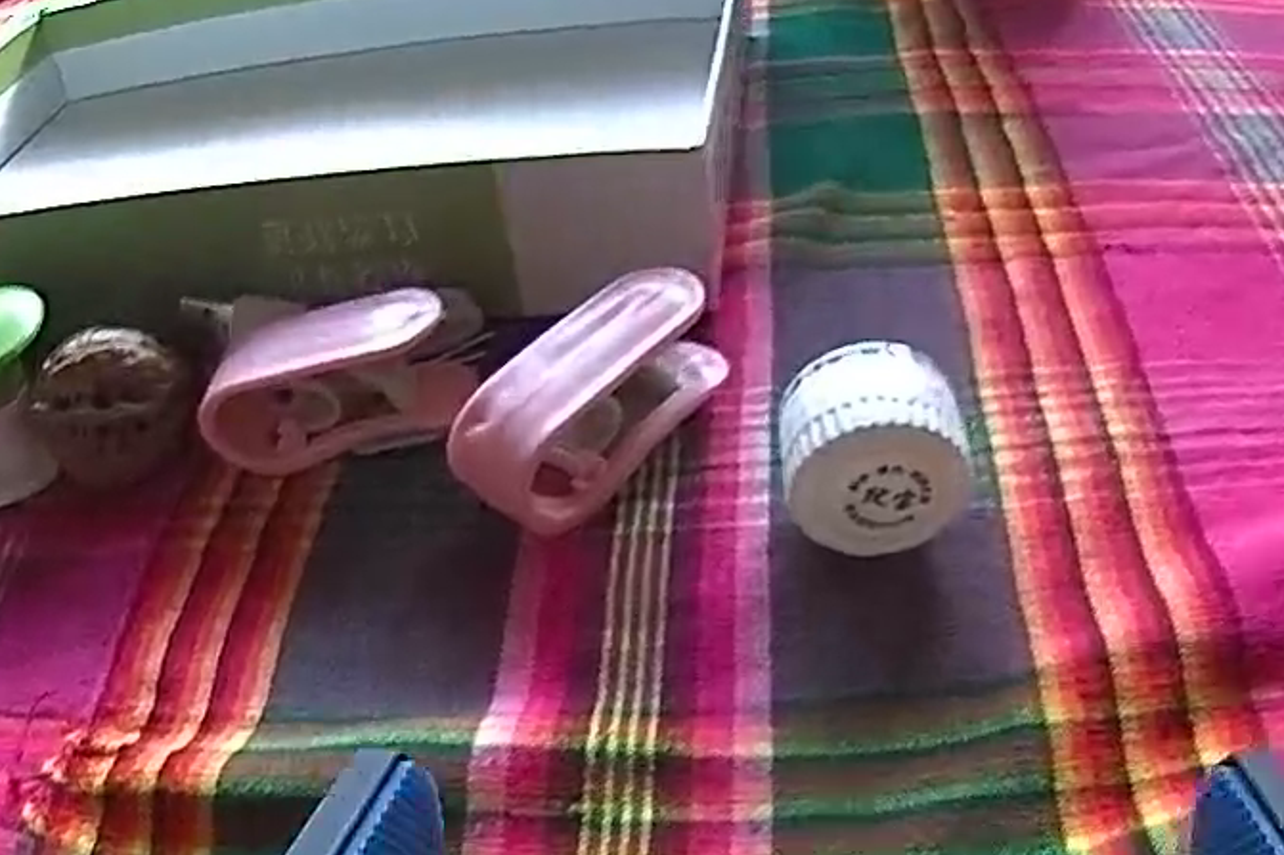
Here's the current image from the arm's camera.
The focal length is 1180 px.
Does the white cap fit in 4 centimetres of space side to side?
Yes
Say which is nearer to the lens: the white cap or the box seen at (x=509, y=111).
The white cap
